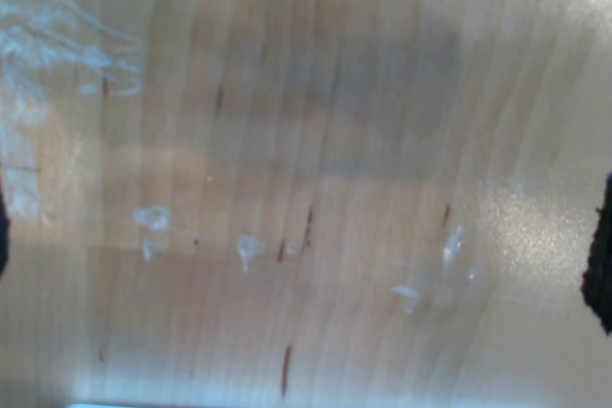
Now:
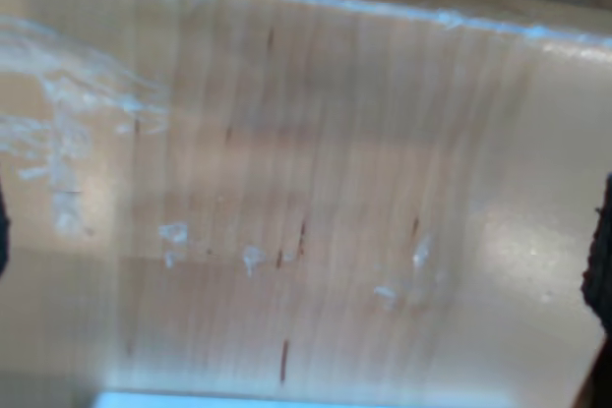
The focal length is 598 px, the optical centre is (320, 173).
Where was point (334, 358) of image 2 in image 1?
[343, 367]
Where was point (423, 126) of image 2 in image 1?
[460, 91]
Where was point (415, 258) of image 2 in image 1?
[445, 251]
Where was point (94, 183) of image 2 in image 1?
[55, 158]
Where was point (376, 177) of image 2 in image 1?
[400, 154]
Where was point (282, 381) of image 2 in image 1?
[284, 394]
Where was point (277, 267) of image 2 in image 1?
[279, 262]
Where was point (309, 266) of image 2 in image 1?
[316, 261]
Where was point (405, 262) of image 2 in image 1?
[433, 256]
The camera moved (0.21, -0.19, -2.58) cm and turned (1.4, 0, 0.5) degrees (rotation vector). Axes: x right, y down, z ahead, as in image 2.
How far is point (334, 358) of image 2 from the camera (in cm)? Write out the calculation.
Same point in image 1: (343, 367)
Lens distortion: small
With the camera's turn undone = (343, 367) rotated by (-1.4, 0, -0.5) degrees = (345, 383)
Parallax in y = 383 - 358 = 25 px
Pixels from centre = 383 - 173 = 210 px
Depth = (focal length × move down - pixels from centre × move ahead) / parallax = (598 × (-0.19) - 210 × (-2.58)) / 25 = (-113.62 - (-541.8)) / 25 = 428.18 / 25 = 17.1 cm
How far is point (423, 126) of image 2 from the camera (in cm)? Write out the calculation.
Same point in image 1: (460, 91)
Lens distortion: small
With the camera's turn undone = (460, 91) rotated by (-1.4, 0, -0.5) degrees = (459, 105)
Parallax in x = 459 - 423 = 36 px
Pixels from centre = 459 - 320 = 139 px
Depth = (focal length × move right - pixels from centre × move ahead) / parallax = (598 × 0.21 - 139 × (-2.58)) / 36 = (125.58 - (-358.62)) / 36 = 484.2 / 36 = 13.4 cm
